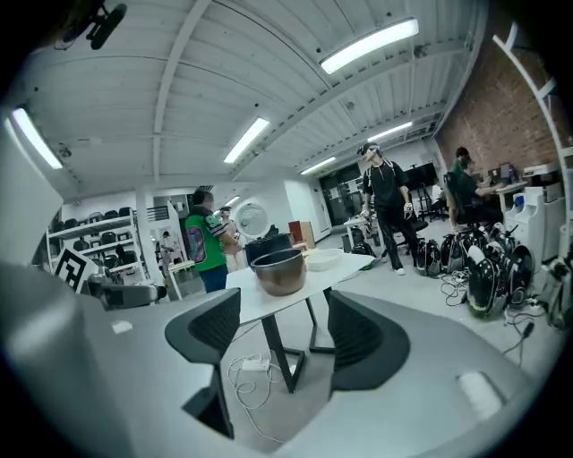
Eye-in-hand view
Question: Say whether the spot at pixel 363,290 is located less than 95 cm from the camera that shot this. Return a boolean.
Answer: false

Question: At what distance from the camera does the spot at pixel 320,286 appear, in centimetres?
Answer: 47.6 cm

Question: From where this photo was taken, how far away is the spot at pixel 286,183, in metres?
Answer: 4.138 m

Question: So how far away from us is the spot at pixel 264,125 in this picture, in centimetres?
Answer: 164.8 cm

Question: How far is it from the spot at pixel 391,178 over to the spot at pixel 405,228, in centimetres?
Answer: 62.8 cm

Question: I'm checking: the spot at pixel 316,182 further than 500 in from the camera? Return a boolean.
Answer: false

